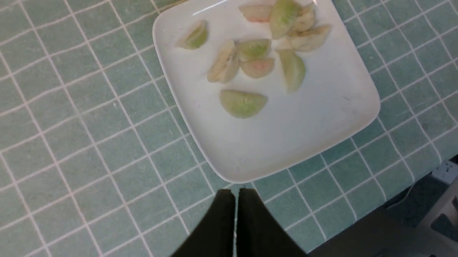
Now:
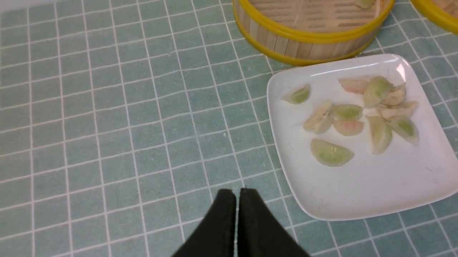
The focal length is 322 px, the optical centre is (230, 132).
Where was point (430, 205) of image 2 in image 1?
[351, 137]
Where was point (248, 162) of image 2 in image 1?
[151, 133]
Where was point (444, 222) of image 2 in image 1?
[364, 151]
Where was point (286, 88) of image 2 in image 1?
[179, 30]
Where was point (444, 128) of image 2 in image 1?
[358, 47]
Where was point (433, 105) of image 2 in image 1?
[346, 21]
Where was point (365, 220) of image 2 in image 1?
[288, 169]
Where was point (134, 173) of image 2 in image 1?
[10, 179]
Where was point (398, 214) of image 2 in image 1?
[320, 154]
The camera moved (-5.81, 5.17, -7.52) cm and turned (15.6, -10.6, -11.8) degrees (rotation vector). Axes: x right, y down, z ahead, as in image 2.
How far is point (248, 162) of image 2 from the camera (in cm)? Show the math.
Match in image 1: (151, 133)
Lens distortion: small
Without the rotation = (151, 133) rotated by (-15.6, 10.6, 11.8) degrees = (203, 211)
Disparity in y = 211 - 162 = 49 px
Pixels from centre = 211 - 132 = 79 px
Depth = (focal length * move down - pixels from centre * move ahead) / disparity = (322 * 5.17 - 79 * (-7.52)) / 49 = (1664.74 - (-594.08)) / 49 = 2258.82 / 49 = 46.1 cm
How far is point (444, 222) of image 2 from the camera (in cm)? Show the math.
Match in image 1: (364, 151)
Lens distortion: small
Without the rotation = (364, 151) rotated by (-15.6, 10.6, 11.8) degrees = (436, 289)
Disparity in y = 289 - 222 = 67 px
Pixels from centre = 289 - 132 = 157 px
Depth = (focal length * move down - pixels from centre * move ahead) / disparity = (322 * 5.17 - 157 * (-7.52)) / 67 = (1664.74 - (-1180.64)) / 67 = 2845.38 / 67 = 42.5 cm
